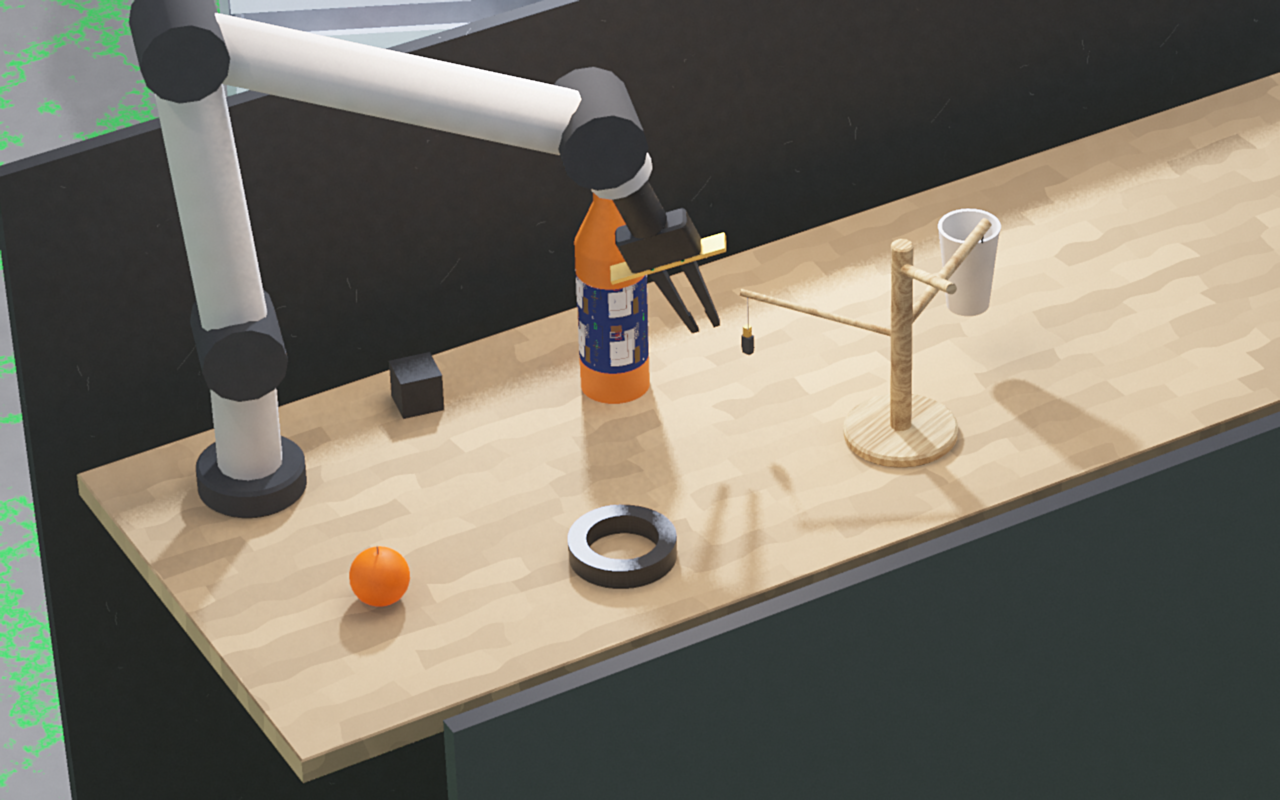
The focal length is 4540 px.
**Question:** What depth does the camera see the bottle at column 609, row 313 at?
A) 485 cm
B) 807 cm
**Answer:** A)

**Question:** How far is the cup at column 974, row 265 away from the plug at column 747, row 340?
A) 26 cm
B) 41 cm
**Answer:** A)

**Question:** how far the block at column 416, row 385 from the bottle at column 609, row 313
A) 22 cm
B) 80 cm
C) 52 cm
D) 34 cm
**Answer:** A)

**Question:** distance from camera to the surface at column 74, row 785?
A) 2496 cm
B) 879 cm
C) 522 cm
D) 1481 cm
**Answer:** C)

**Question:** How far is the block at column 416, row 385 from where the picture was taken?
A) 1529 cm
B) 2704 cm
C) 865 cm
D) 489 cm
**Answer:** D)

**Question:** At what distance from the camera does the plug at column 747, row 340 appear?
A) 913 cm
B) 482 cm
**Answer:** B)

